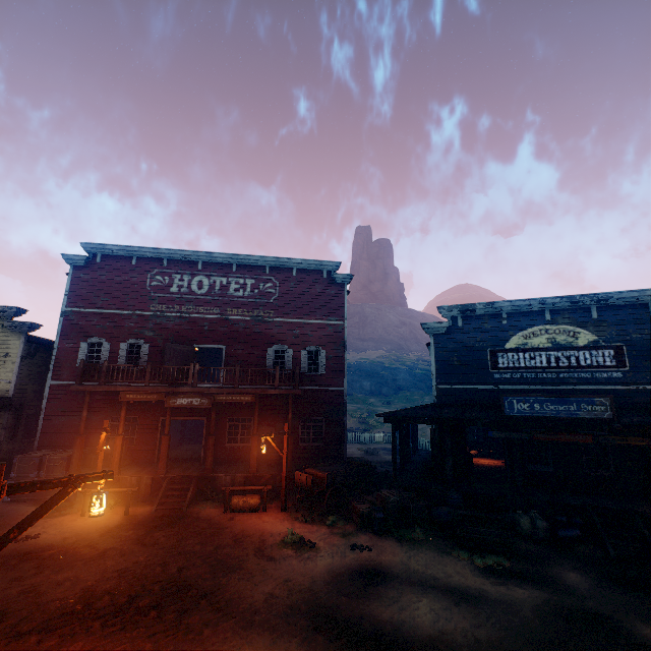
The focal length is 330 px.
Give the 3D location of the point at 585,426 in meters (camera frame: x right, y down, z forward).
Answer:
(9.23, 3.60, 11.56)

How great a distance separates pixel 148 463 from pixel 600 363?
70.7 ft

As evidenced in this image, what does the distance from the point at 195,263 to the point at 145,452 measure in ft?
35.4

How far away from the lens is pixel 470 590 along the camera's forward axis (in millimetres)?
7832

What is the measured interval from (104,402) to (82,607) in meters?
12.4

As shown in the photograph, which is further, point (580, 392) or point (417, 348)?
point (417, 348)

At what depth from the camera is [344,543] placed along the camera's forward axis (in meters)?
10.2

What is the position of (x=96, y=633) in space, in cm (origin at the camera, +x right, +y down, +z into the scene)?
(-439, 588, 622)

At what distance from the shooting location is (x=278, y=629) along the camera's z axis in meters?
6.41

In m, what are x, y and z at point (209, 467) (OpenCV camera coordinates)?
(-5.33, 6.49, 14.90)

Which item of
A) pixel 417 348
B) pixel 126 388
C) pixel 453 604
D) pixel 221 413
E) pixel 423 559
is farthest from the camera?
pixel 417 348

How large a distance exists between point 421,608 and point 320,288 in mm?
16049

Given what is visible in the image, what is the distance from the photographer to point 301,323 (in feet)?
65.1

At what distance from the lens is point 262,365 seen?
19.0 m

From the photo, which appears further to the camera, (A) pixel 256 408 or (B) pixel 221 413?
(B) pixel 221 413

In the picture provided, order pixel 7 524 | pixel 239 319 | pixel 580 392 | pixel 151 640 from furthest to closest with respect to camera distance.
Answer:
pixel 239 319, pixel 580 392, pixel 7 524, pixel 151 640

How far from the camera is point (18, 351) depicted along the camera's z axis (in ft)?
56.2

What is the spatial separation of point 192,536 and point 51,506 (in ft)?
22.0

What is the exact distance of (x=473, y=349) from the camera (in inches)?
604

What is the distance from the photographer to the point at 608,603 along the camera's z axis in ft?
24.2

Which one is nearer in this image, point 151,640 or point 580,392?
point 151,640

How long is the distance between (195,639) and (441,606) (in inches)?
202

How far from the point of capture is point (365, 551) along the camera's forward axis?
966 centimetres
